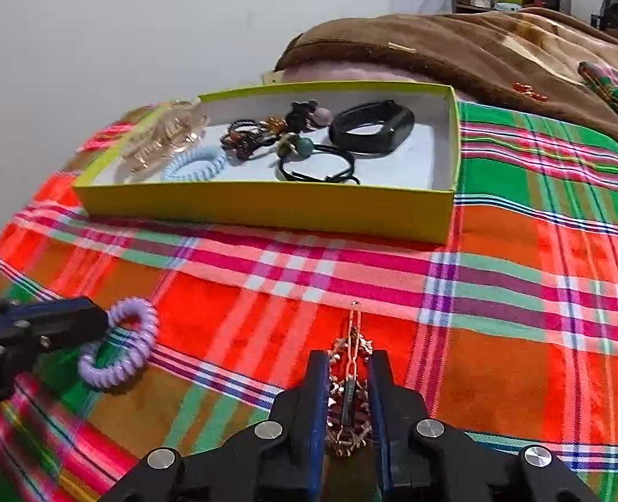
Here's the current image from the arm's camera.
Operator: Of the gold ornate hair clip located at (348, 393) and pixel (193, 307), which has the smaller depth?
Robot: The gold ornate hair clip located at (348, 393), by the look of it.
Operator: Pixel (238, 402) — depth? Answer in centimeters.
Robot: It's roughly 12.7 cm from the lens.
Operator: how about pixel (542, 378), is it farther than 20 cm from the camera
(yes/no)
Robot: no
